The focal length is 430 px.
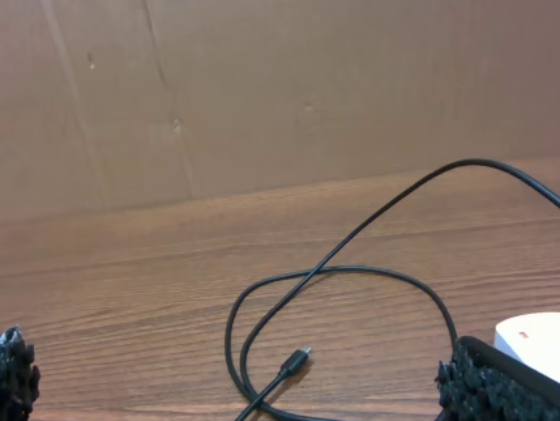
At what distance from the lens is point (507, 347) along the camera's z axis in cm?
29.7

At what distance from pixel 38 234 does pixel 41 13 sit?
1.052 feet

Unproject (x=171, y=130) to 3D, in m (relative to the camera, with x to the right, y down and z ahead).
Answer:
(-0.160, -0.118, 0.610)

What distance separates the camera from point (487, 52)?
1.819 feet

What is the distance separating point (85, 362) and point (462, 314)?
12.85 inches

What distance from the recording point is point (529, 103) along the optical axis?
0.581 m

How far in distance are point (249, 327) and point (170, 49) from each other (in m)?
0.392

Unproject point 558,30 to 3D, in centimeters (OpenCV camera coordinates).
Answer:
(34.1, -22.1, 54.1)

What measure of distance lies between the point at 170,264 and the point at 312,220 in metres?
0.182

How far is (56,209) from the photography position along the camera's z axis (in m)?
0.672

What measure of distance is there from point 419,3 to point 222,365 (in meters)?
0.479

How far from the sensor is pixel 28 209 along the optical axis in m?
0.675

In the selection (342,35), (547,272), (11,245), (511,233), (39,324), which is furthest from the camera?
(11,245)

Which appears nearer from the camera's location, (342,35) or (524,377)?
(524,377)

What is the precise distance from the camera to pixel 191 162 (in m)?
0.631

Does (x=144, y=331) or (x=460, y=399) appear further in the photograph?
(x=144, y=331)

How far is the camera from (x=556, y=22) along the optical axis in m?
0.537

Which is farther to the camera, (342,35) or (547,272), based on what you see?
(342,35)

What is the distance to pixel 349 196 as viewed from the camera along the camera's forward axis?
0.580 meters

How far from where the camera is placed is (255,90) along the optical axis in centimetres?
58.3

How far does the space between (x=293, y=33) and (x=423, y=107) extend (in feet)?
0.665

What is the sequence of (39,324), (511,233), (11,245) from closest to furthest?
1. (39,324)
2. (511,233)
3. (11,245)

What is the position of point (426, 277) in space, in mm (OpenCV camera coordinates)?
(135, 62, 407)
